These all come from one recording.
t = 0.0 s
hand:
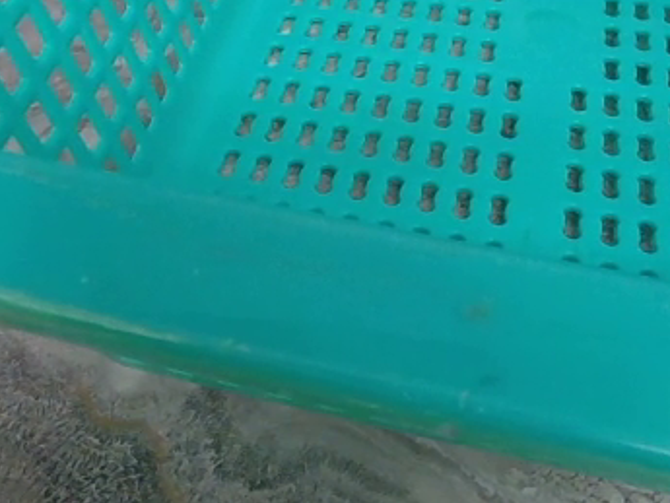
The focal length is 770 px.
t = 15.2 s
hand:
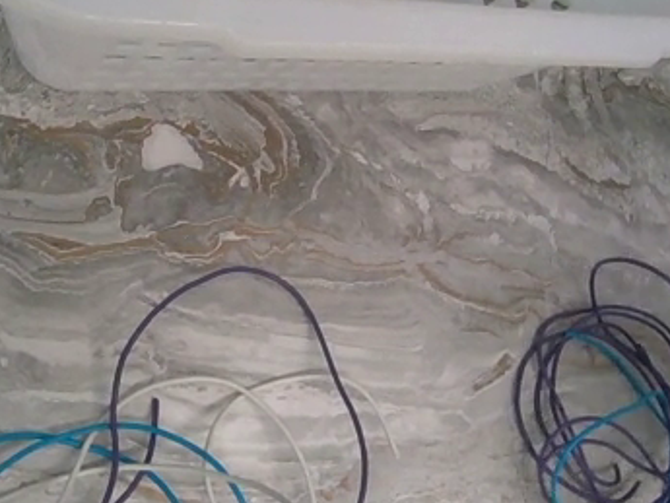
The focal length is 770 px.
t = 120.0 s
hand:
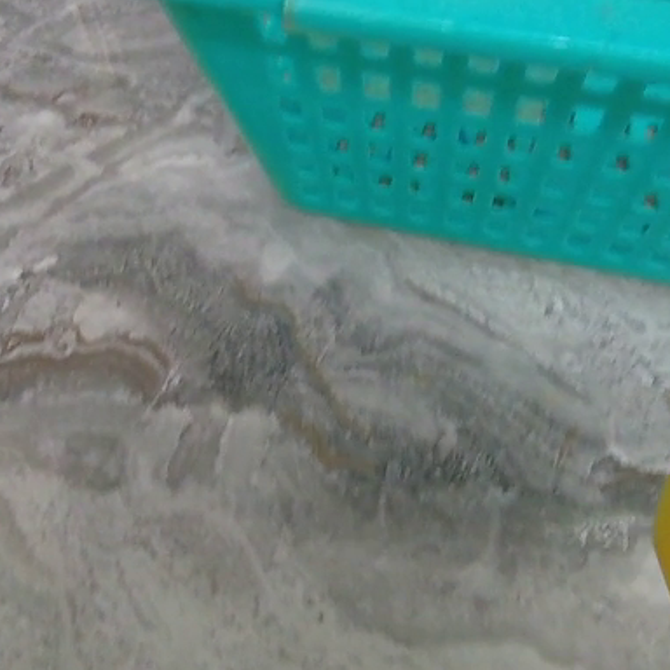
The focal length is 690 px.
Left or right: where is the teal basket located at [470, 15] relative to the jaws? right
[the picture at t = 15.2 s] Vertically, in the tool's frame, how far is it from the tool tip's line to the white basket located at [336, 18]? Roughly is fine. 36 mm up
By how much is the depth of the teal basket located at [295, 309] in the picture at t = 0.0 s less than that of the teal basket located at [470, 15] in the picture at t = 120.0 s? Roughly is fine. 42 mm
